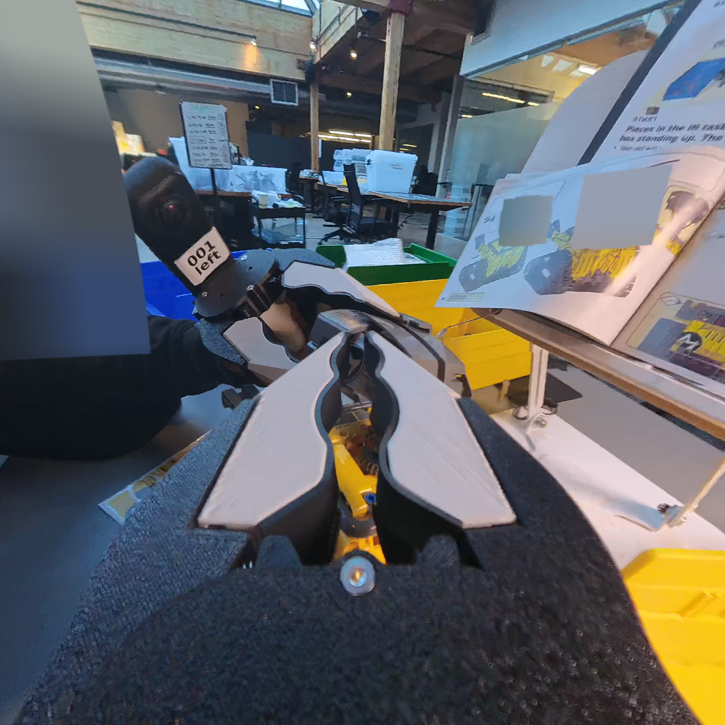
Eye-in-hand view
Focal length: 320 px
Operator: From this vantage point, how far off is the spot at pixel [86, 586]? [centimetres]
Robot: 22.5 cm.
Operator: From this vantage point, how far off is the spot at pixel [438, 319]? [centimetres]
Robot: 62.8 cm.
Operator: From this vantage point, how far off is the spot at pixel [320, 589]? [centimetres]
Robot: 4.9 cm.
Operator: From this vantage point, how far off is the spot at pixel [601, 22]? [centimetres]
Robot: 325.2 cm.
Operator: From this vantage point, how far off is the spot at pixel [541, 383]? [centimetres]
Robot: 34.7 cm.
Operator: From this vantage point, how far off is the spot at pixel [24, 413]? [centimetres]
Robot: 29.8 cm.
